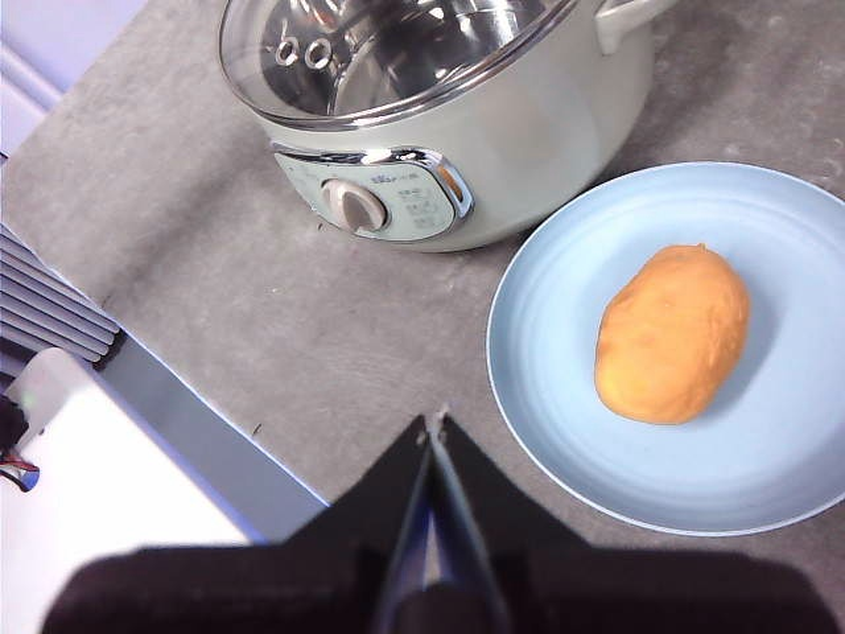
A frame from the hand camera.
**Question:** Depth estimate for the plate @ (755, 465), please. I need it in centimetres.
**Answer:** 27.6 centimetres

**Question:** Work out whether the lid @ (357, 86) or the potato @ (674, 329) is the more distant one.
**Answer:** the lid

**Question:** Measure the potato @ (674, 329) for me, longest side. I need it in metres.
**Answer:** 0.087 metres

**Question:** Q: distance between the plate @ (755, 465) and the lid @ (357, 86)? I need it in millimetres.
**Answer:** 343 millimetres

